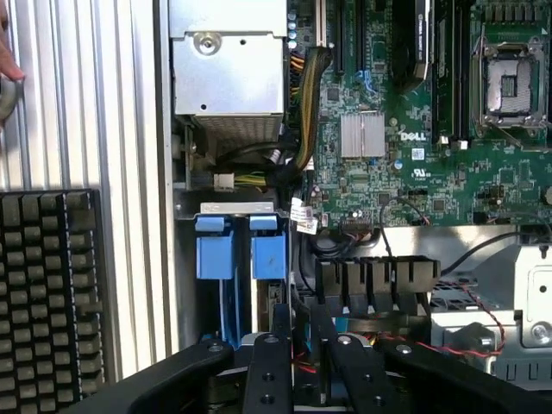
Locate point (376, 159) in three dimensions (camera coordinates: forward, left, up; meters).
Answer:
(0.348, -0.104, 0.053)

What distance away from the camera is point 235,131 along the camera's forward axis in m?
0.244

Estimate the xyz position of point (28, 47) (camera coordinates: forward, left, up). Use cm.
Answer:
(35.3, 25.9, 17.1)

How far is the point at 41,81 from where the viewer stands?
0.354 metres

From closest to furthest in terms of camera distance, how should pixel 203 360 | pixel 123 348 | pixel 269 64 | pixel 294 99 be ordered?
pixel 203 360 → pixel 269 64 → pixel 294 99 → pixel 123 348

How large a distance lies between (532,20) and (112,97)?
44.4 cm

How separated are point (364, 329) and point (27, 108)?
398 millimetres

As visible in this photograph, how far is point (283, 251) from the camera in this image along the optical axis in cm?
21.0

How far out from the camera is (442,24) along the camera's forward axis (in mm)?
328

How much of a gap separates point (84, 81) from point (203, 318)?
28.3 cm

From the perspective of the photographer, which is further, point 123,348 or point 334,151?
point 123,348

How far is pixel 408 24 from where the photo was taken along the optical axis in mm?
290

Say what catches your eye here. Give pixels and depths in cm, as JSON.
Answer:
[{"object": "blue drive carriers", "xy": [241, 247], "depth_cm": 23.4}]

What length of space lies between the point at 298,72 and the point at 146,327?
31.1 cm

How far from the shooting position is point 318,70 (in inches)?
10.29

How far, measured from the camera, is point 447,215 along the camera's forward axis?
35.5cm

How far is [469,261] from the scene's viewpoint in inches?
14.27

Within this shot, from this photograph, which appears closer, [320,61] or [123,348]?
[320,61]
